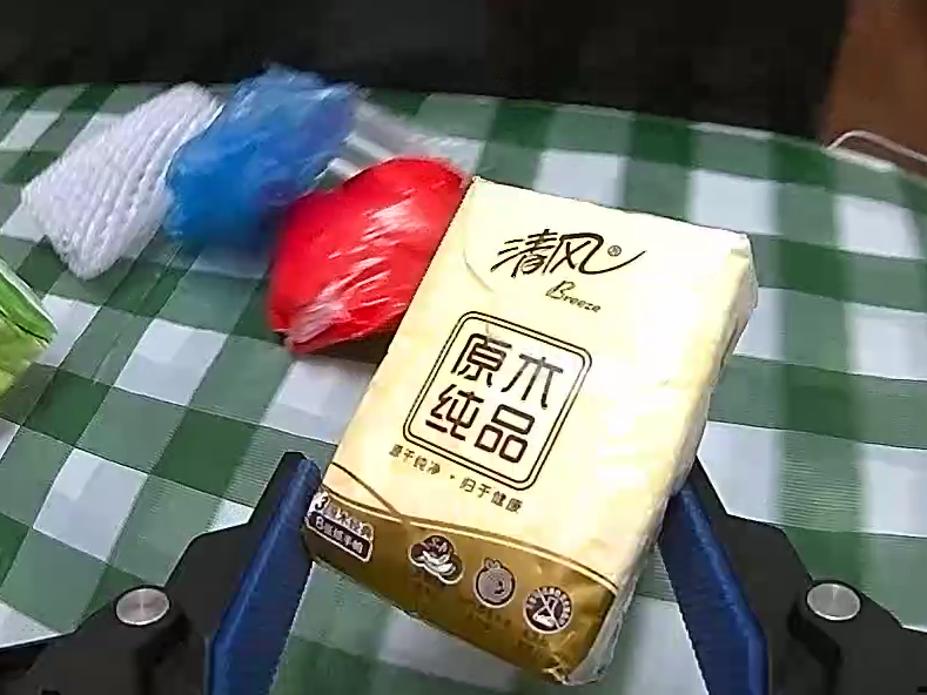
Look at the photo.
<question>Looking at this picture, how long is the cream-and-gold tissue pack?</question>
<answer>6.9 cm</answer>
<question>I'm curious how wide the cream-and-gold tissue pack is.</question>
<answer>4.9 cm</answer>
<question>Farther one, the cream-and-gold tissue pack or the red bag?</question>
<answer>the red bag</answer>
